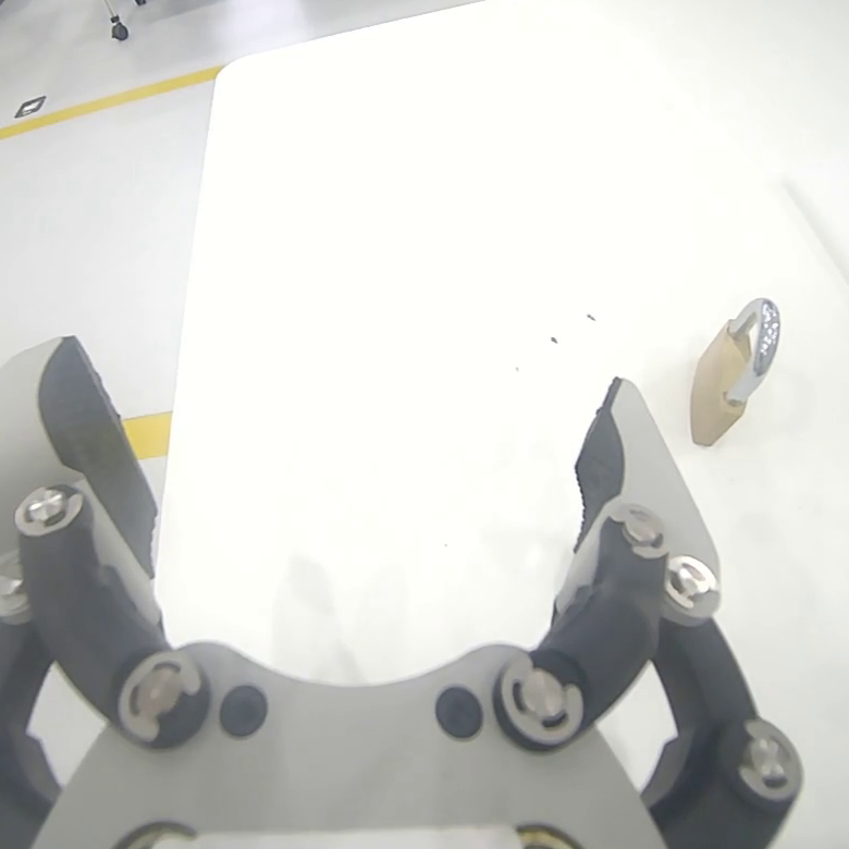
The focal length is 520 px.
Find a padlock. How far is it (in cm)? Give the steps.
Pixel: (728, 384)
Edges: (691, 435), (772, 301)
Size in pixels = sqrt((772 - 691)^2 + (435 - 301)^2) = 157 px
Physical size ≈ 6.5 cm
Distance = focal length * physical size / size in pixels = 520 * 6.5 / 157 = 21.5 cm
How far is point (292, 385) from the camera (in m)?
0.276
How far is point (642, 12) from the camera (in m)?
0.396
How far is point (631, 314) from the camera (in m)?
0.260
